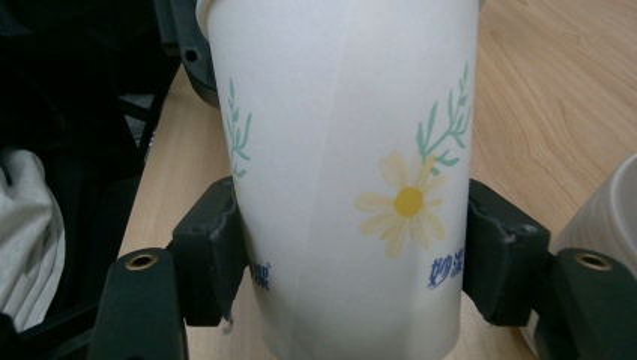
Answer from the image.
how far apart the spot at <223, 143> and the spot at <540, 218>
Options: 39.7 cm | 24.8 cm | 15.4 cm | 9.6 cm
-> 24.8 cm
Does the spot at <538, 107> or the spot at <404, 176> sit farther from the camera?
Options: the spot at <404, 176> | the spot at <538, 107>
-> the spot at <538, 107>
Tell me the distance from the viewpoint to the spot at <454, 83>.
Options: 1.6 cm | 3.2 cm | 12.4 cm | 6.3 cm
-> 6.3 cm
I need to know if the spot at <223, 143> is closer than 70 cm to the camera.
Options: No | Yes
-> Yes
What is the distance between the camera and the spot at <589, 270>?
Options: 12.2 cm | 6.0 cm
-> 6.0 cm
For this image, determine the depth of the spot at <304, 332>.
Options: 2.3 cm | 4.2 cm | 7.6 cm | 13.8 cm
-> 7.6 cm
